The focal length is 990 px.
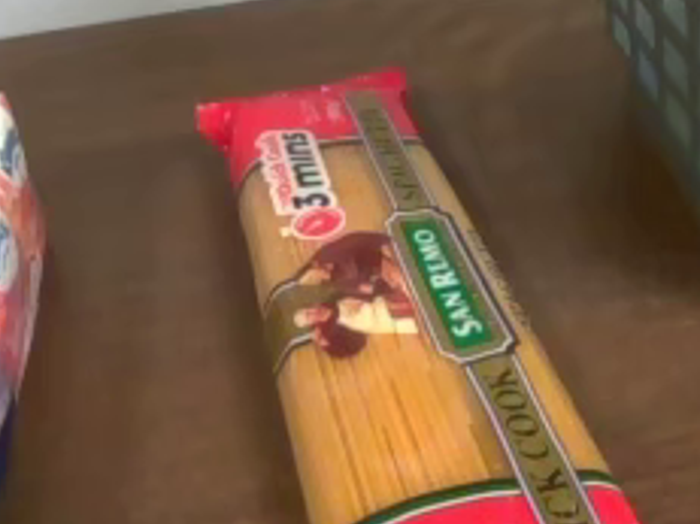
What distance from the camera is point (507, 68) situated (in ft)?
1.664

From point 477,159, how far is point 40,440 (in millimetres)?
220

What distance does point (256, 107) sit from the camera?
17.11 inches

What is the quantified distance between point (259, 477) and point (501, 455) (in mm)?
84

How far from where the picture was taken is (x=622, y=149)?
1.437 ft

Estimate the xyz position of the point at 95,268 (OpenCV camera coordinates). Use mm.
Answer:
(-105, 2, 413)

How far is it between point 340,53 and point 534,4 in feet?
0.392

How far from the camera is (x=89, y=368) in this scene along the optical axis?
1.205 ft

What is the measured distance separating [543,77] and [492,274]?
0.190 m

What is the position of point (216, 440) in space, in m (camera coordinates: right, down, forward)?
(-0.044, 0.058, 0.333)

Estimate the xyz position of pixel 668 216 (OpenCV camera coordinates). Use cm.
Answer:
(12.9, -1.9, 39.8)

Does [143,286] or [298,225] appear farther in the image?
[143,286]

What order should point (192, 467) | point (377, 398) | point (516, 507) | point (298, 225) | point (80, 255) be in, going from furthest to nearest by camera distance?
point (80, 255), point (298, 225), point (192, 467), point (377, 398), point (516, 507)

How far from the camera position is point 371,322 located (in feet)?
1.056

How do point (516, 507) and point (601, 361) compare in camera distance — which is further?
point (601, 361)

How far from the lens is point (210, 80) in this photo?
534 millimetres

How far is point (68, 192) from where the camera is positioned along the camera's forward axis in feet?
1.514

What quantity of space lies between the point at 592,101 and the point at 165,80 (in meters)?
0.231

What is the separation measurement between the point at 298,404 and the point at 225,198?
157mm

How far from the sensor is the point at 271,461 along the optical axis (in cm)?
32.3

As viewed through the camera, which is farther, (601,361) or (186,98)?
(186,98)

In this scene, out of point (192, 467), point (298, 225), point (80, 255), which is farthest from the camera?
point (80, 255)

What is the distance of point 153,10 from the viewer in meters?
0.609
